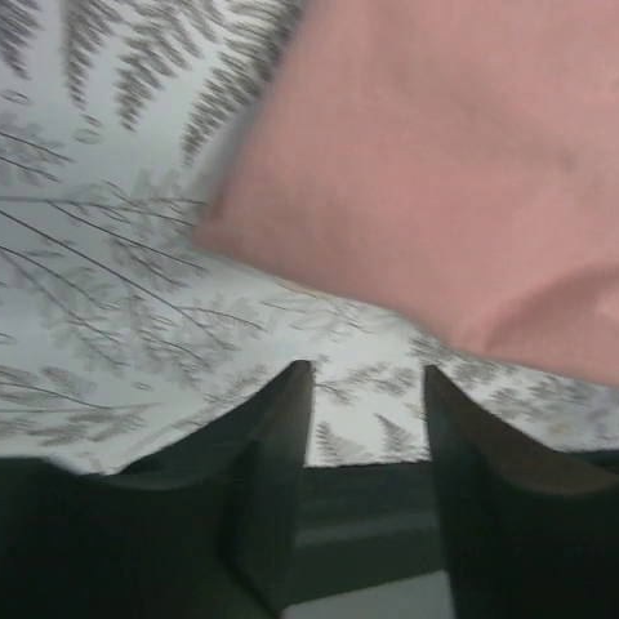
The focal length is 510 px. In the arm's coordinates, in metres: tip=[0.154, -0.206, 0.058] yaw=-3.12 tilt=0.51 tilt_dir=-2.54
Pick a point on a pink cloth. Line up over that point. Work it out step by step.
Pink cloth: at (516, 174)
Spot straight below the gripper: (304, 288)
Gap right in the picture ≈ 0.080 m
Gap up in the picture ≈ 0.036 m
Picture right, in the arm's axes = (cos(yaw), sin(yaw)) = (cos(-3.12), sin(-3.12)) = (-1.000, -0.022)
Picture up, in the arm's axes = (-sin(yaw), cos(yaw)) = (0.022, -1.000)
Move = gap right × picture right + gap up × picture up = 0.080 × (-1.000, -0.022) + 0.036 × (0.022, -1.000) = (-0.079, -0.038) m
New position = tip + move = (0.154, -0.206) + (-0.079, -0.038) = (0.075, -0.244) m
Distance to move = √((-0.079)² + (-0.038)²) = 0.088 m
Lined up before moving (within 0.02 m)? 0.088 ≥ 0.02, so no
